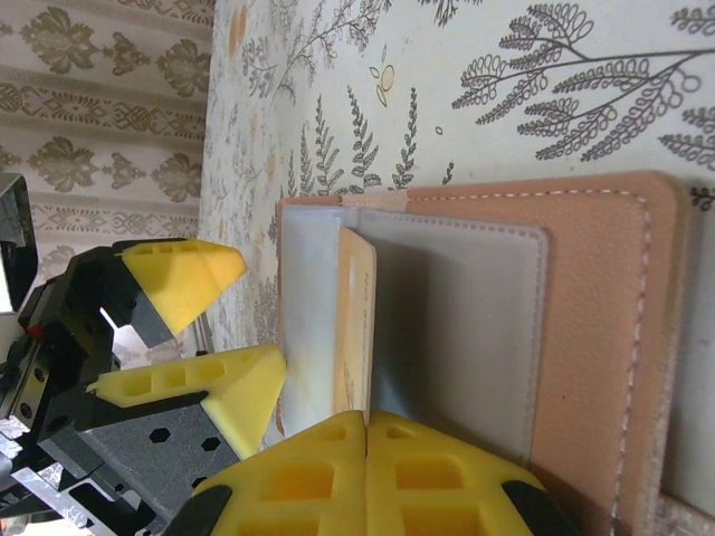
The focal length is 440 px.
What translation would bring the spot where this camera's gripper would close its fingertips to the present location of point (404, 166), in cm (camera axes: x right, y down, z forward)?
(1.1, -6.2, 2.3)

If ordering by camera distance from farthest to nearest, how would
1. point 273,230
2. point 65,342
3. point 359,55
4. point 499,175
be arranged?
1. point 273,230
2. point 65,342
3. point 359,55
4. point 499,175

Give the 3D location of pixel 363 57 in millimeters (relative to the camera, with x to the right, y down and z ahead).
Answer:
(1, -68, 140)

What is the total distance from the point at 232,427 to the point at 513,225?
0.118 m

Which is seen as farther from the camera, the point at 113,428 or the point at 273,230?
the point at 273,230

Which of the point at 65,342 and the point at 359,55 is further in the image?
the point at 65,342

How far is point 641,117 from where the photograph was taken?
6.0cm

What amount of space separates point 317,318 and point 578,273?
3.74 inches

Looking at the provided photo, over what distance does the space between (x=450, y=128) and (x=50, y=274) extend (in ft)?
2.131

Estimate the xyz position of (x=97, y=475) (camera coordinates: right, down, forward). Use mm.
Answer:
(-85, 67, 139)

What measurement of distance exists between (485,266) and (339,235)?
0.187 ft

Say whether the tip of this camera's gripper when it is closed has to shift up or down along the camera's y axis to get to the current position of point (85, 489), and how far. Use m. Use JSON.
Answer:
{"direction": "down", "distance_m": 0.039}

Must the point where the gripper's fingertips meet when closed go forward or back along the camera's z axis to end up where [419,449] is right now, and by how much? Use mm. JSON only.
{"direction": "back", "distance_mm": 20}

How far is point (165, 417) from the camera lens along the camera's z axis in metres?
0.135

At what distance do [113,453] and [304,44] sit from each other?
176mm

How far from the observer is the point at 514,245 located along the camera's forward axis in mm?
73

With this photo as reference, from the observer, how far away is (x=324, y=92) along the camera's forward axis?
170 millimetres

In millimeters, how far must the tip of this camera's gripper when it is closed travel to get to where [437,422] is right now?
15

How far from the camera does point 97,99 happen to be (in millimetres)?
528

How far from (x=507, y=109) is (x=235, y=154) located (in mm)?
288

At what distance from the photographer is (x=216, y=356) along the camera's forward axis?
0.523 ft

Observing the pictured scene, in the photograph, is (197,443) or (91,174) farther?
(91,174)

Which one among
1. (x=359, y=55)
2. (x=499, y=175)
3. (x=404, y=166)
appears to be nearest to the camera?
(x=499, y=175)

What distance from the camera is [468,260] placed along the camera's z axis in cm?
8.4

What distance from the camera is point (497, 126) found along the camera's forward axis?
86mm

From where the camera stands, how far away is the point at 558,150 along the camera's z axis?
2.87 inches

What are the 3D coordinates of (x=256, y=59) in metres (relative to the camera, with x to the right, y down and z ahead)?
(-0.067, -0.134, 0.279)
